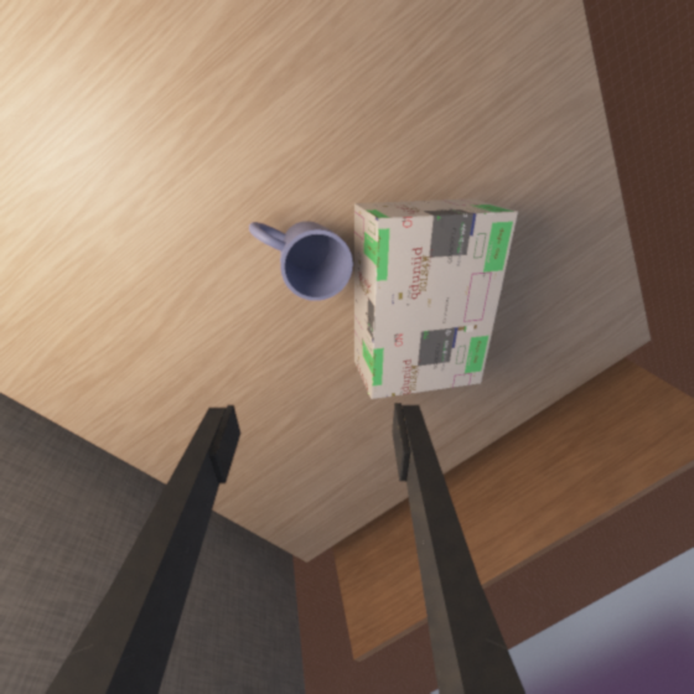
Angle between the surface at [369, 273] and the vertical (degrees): 1 degree
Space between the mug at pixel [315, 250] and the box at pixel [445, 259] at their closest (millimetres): 21 mm
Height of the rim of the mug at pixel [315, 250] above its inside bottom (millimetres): 77 mm
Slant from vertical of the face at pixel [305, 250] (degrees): 90 degrees
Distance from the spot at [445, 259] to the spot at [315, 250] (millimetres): 152 mm
